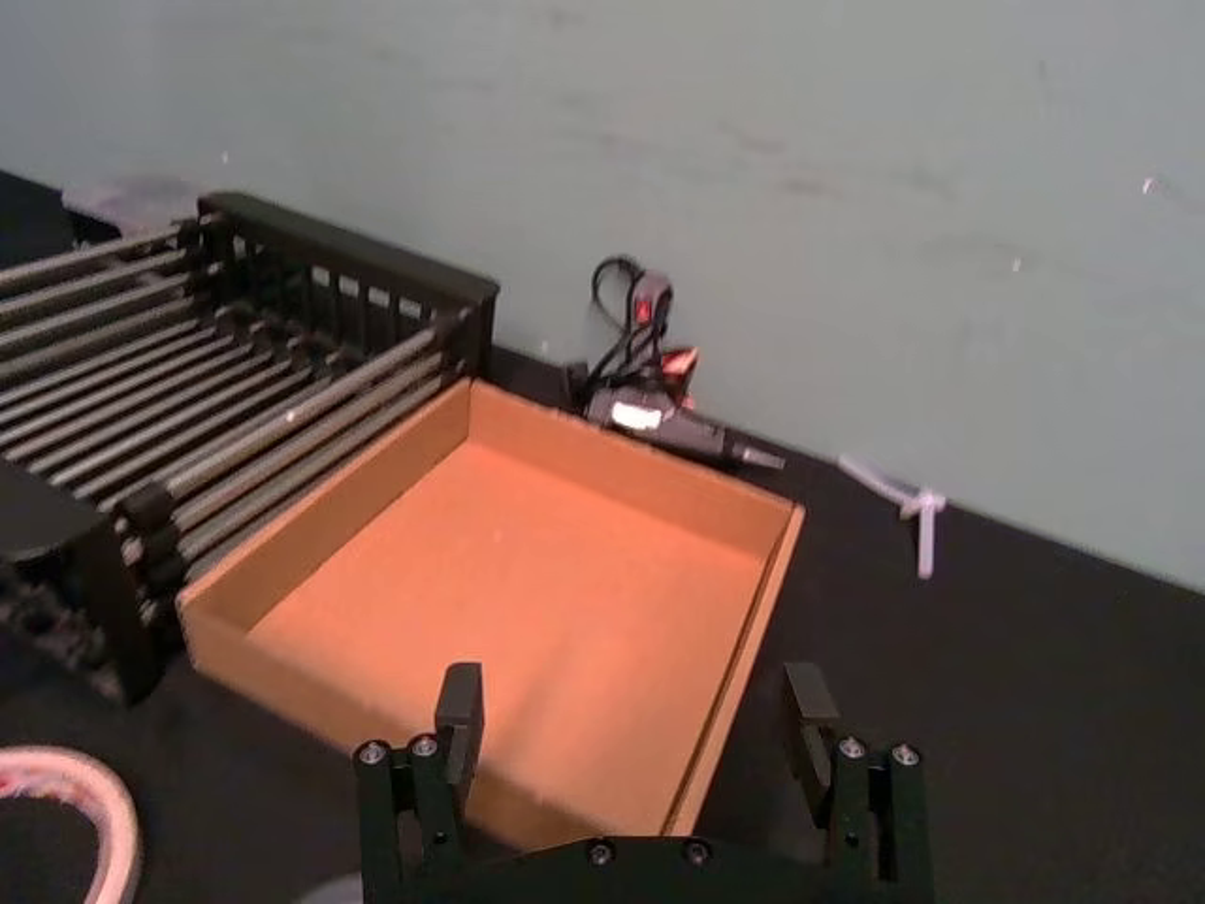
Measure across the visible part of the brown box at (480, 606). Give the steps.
Physical span ~ 20.1 cm
Edges: (268, 526), (736, 704)
Apparent span = sqrt((736 - 268)**2 + (704 - 526)**2) = 501 px
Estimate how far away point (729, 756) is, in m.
0.299
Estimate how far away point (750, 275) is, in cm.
44.6
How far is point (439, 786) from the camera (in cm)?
14.9
